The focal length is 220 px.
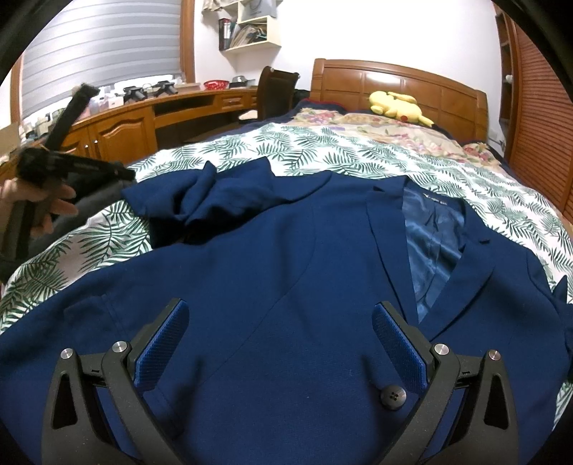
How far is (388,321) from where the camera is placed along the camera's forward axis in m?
0.089

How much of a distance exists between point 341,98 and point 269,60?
83.9 cm

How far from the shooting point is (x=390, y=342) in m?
0.085

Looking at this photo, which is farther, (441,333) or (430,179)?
(430,179)

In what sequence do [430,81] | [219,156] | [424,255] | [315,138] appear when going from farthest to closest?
[430,81], [315,138], [219,156], [424,255]

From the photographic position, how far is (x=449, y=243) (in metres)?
0.221

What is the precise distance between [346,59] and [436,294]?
1.915 m

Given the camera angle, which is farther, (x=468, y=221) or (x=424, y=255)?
(x=468, y=221)

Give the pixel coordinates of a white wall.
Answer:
(340, 32)

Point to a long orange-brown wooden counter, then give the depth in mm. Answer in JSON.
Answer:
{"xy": [143, 114], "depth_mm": 859}

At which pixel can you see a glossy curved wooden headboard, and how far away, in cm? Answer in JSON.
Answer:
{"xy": [398, 81], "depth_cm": 115.9}

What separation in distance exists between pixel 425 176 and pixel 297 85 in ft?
5.544

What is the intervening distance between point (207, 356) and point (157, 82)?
68.89 inches

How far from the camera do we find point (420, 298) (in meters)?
0.170

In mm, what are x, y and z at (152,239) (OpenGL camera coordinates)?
(-147, -2, -222)

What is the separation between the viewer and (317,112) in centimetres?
129.4

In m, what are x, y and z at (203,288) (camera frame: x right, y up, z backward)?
(-0.065, -0.043, -0.174)

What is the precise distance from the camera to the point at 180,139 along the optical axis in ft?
3.997

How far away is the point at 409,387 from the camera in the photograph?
0.201ft

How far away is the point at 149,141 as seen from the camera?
3.129 feet
